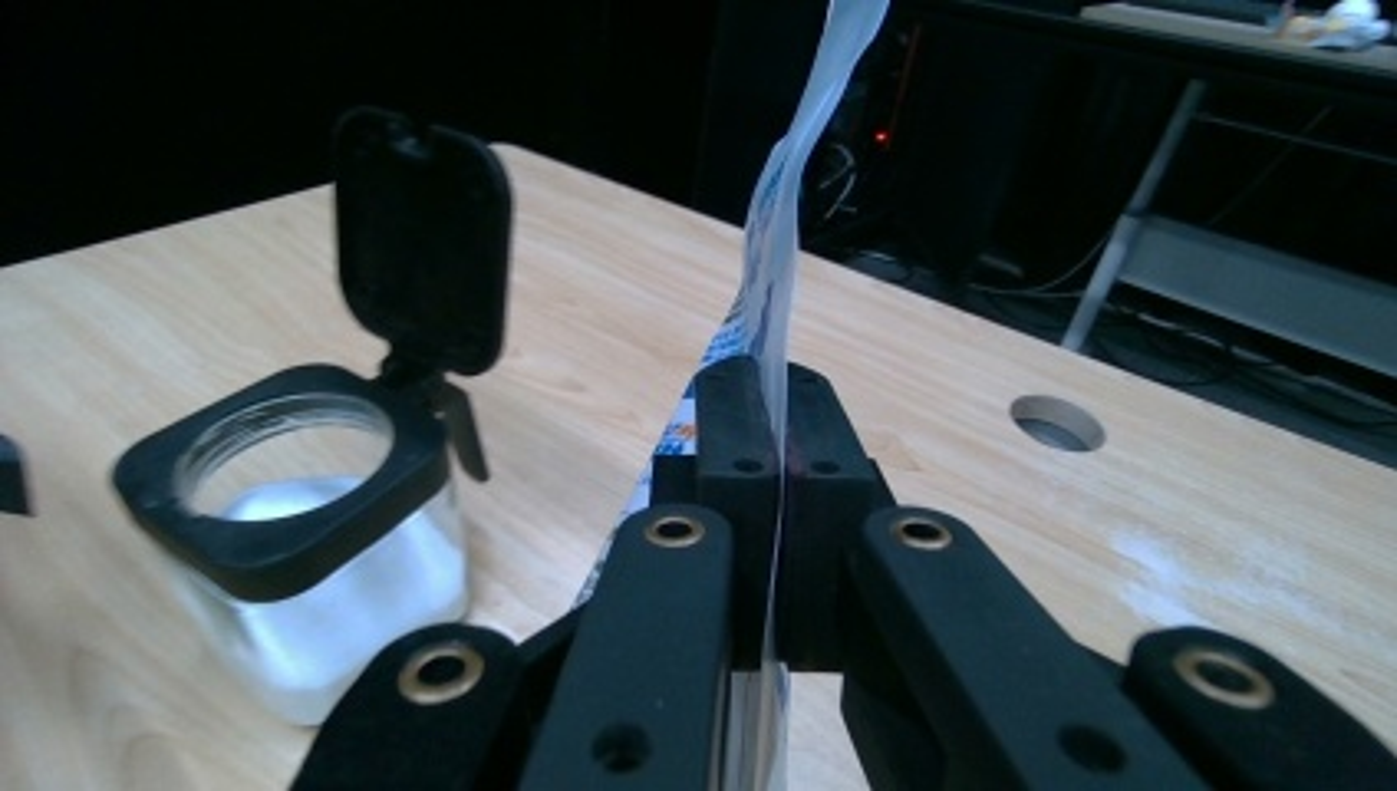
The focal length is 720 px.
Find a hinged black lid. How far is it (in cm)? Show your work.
Pixel: (420, 176)
Opposite edges: (423, 130), (423, 364)
Apparent size = 364 - 130 = 234 px
Physical size ≈ 7.4 cm
Depth = focal length * physical size / apparent size = 720 * 7.4 / 234 = 22.8 cm
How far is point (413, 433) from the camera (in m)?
0.217
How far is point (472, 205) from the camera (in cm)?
20.5
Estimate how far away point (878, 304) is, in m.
0.481
